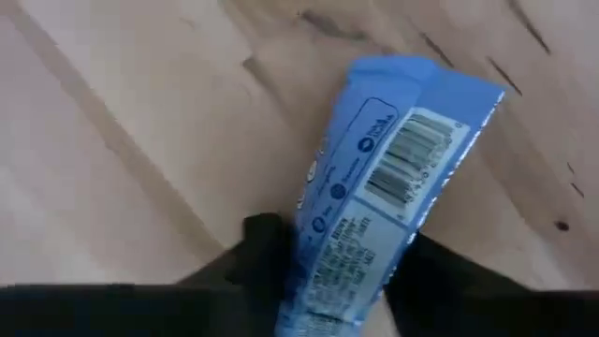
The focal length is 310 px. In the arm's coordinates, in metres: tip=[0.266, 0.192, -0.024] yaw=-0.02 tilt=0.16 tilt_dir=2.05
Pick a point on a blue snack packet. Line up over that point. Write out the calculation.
Blue snack packet: at (374, 197)
Where the gripper would land: (330, 221)
Offset right in the image ~ 0.009 m
Offset up in the image ~ 0.020 m
Image right, in the arm's axes = (cos(yaw), sin(yaw)) = (cos(-0.02), sin(-0.02)) = (1.000, -0.020)
Image up, in the arm's axes = (-sin(yaw), cos(yaw)) = (0.020, 1.000)
Move = offset right * image right + offset up * image up = 0.009 * (1.000, -0.020) + 0.020 * (0.020, 1.000) = (0.009, 0.020) m
Target = tip + move = (0.266, 0.192) + (0.009, 0.020) = (0.275, 0.212) m
Distance to move = sqrt(0.009**2 + 0.020**2) = 0.022 m
Lined up already (within 0.02 m)? 0.022 >= 0.02, so no
